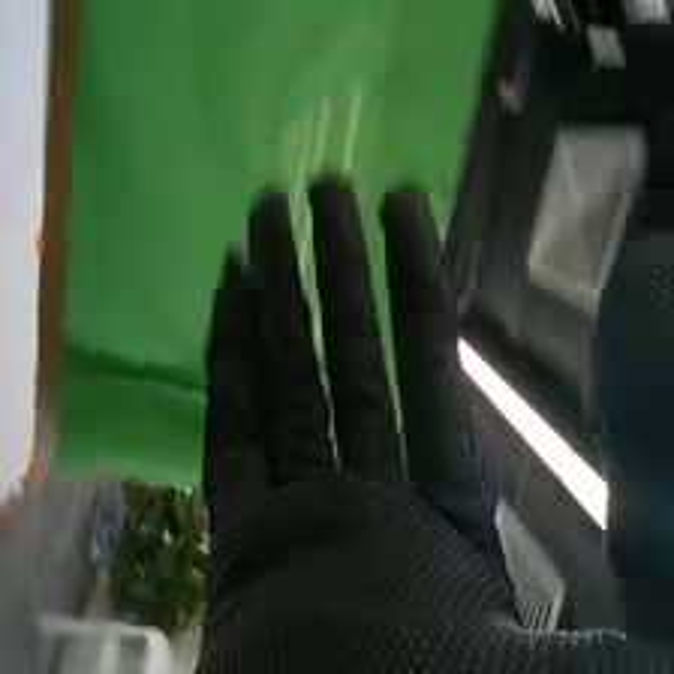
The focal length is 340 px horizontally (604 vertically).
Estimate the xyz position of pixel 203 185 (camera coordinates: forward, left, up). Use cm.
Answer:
(121.3, 49.1, 30.1)

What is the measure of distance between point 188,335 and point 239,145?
0.47 m

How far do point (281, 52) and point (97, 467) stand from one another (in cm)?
109.5

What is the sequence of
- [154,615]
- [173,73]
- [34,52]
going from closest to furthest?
[34,52], [173,73], [154,615]

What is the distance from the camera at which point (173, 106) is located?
1.10 metres

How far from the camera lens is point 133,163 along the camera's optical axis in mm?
1128

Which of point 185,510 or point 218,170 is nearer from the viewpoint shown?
point 218,170

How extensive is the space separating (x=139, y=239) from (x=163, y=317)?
0.18 m

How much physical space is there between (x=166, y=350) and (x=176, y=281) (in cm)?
16.6

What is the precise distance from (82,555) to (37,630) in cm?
40.0

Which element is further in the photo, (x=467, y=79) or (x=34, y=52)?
(x=467, y=79)

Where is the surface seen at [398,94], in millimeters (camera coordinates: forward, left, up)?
(1225, -211, 488)

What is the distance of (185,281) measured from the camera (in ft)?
4.24

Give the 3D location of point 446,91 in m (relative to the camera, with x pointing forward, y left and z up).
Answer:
(1.236, -0.389, 0.499)

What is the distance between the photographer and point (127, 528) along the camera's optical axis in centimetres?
248.1

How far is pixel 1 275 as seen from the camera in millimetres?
268

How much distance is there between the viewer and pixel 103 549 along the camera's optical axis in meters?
2.45

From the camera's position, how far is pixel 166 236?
123.5 centimetres

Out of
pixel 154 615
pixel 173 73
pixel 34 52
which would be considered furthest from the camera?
pixel 154 615

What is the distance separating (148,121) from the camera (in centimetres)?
109.2

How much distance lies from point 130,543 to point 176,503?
33.8 centimetres

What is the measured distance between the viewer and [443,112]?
1.25 m

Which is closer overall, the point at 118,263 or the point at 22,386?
the point at 22,386
